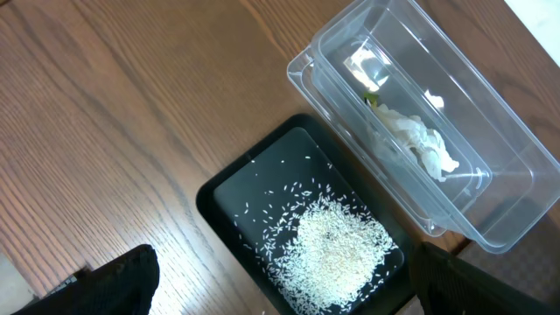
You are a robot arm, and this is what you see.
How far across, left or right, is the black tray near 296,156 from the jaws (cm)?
right: 1.9 cm

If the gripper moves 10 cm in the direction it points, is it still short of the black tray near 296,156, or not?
yep

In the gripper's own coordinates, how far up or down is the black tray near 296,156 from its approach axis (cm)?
down: 10.2 cm

